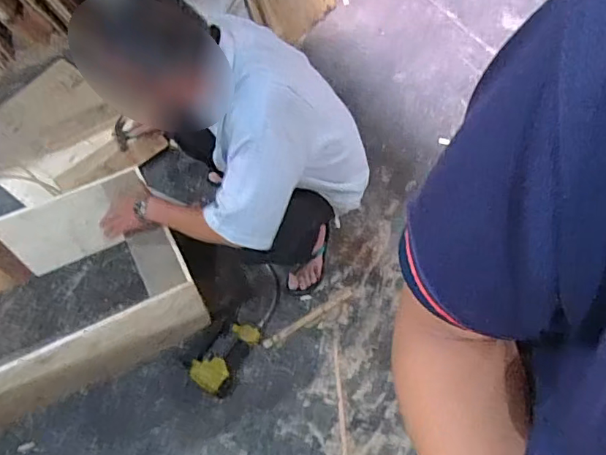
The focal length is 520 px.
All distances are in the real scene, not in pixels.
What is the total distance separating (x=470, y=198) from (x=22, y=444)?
132.0cm

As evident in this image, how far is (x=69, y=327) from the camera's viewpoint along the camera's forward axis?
1.354 meters

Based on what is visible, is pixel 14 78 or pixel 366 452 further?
pixel 14 78

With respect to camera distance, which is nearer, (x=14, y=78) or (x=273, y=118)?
(x=273, y=118)

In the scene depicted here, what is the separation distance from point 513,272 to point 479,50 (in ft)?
5.723

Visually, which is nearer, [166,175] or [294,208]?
[294,208]

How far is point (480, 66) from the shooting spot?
68.99 inches

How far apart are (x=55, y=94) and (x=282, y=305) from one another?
1037 mm

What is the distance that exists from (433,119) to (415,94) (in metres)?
0.110

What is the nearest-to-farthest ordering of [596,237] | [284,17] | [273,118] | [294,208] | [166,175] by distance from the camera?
[596,237] → [273,118] → [294,208] → [166,175] → [284,17]

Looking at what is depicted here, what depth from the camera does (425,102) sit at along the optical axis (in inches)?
66.70

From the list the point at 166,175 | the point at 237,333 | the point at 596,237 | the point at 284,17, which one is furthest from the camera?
the point at 284,17

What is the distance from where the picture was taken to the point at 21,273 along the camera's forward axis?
4.522 ft

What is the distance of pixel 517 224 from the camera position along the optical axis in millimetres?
212

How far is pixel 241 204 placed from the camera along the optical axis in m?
1.015

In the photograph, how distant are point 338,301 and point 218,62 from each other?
0.698m

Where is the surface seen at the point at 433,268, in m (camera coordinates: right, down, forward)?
(0.075, 0.024, 0.301)

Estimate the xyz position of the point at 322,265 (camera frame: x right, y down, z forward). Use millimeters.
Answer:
(54, 103, 1437)

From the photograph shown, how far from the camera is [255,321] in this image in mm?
1360

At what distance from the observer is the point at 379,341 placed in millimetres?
1365

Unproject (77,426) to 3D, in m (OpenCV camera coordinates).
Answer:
(-0.532, 0.469, 1.245)

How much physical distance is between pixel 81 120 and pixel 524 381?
1.671 meters

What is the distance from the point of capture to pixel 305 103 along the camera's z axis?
1.075m
